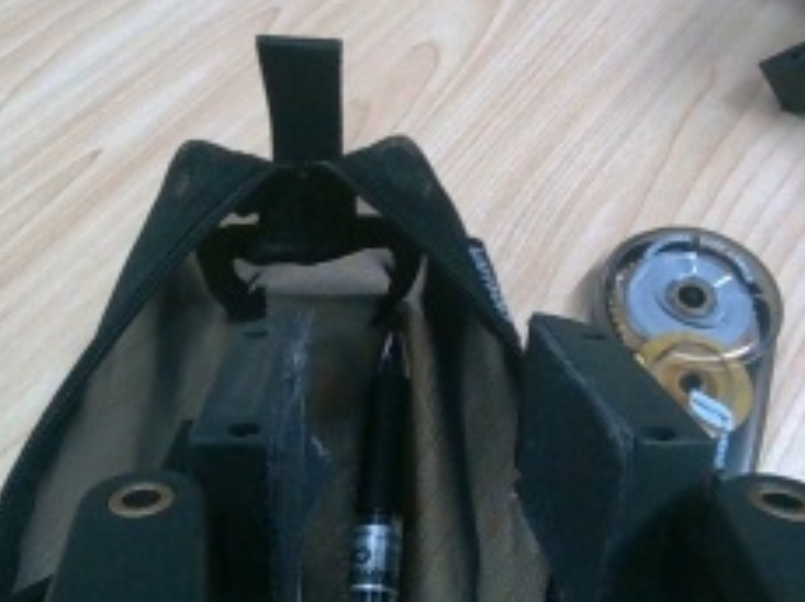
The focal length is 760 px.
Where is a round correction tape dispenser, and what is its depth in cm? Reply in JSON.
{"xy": [687, 309], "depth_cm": 20.7}
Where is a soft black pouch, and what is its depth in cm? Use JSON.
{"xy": [306, 246], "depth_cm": 20.1}
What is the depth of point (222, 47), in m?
0.293
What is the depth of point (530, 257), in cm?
23.5
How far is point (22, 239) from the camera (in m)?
0.246
